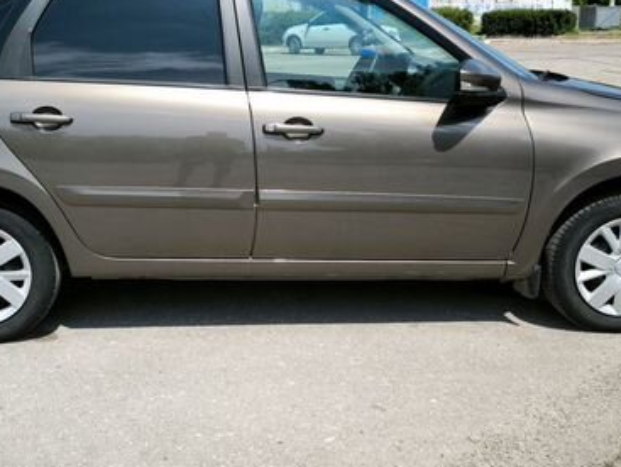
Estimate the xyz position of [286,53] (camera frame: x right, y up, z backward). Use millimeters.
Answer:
(-112, 825, -3673)

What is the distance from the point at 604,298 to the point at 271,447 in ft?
6.43

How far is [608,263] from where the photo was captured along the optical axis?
3975 mm

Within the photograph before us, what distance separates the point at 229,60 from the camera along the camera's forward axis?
3.62m

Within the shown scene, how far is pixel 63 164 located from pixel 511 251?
7.02 ft

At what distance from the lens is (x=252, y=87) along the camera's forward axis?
11.8 feet

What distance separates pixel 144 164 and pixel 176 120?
0.80 ft

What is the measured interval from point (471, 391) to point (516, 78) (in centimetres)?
148

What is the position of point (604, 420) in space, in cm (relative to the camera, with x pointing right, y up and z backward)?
(113, -72, -321)

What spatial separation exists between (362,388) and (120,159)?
1455 millimetres

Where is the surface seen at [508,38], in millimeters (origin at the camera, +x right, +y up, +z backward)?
(10703, 10659, -44816)

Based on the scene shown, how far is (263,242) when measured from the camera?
12.3 feet

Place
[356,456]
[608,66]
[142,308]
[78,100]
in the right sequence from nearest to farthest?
[356,456], [78,100], [142,308], [608,66]

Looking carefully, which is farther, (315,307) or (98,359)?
(315,307)

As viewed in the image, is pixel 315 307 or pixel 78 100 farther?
pixel 315 307

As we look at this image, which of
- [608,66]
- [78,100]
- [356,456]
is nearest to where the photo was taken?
[356,456]

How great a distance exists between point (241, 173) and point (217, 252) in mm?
410

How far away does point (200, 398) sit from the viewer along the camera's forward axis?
10.7ft

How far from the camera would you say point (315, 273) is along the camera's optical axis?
3832 millimetres

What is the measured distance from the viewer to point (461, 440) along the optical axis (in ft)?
9.91

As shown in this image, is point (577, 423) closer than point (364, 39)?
Yes

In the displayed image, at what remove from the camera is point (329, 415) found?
317 cm

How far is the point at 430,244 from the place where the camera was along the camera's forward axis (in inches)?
152
